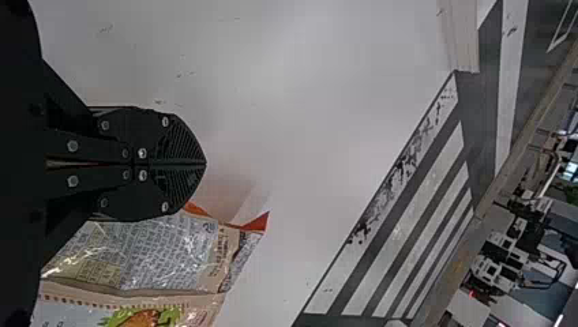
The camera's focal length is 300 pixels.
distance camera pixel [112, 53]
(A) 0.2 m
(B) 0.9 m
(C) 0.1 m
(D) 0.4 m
A
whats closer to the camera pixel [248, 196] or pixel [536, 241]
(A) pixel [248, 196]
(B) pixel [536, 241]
A
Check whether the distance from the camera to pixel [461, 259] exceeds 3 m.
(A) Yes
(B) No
A
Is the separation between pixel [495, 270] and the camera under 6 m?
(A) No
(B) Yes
A
